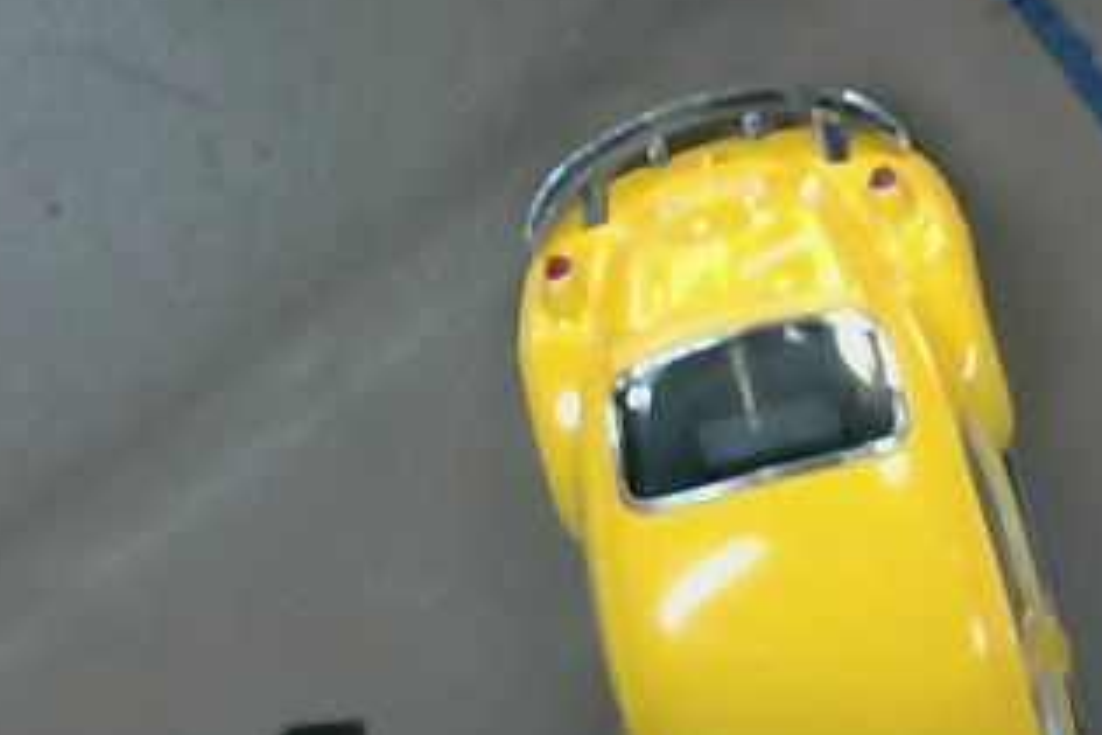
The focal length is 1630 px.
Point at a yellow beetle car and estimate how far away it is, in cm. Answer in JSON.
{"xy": [771, 404], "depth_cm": 15.0}
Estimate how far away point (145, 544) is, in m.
0.190
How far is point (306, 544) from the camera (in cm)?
18.9
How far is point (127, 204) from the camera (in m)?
0.186
